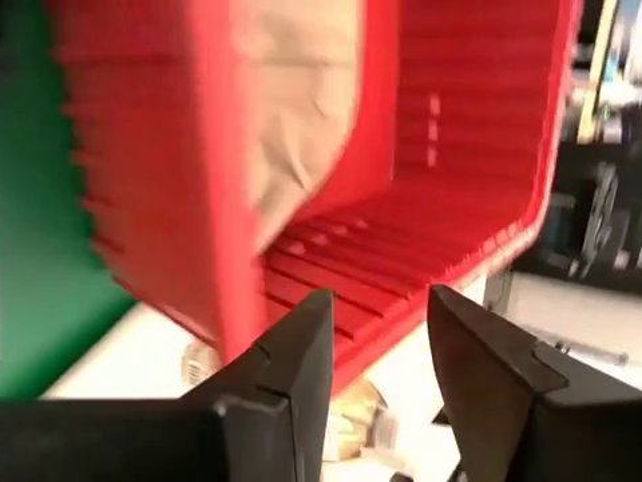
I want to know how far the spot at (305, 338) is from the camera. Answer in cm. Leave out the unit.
7.5
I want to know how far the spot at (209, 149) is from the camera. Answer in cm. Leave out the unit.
16.0
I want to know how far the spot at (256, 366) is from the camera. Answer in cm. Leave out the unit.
6.6
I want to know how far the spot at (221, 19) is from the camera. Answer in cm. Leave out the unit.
14.7
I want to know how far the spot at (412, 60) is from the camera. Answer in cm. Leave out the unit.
54.0
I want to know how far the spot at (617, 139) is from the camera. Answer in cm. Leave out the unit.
261.4
